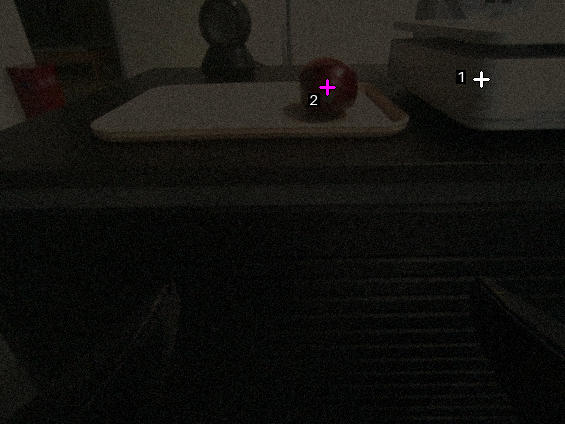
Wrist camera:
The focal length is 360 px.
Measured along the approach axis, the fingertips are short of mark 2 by 0.29m.
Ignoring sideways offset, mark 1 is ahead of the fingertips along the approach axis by 0.22m.
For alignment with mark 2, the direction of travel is right.
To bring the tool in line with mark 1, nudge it right.
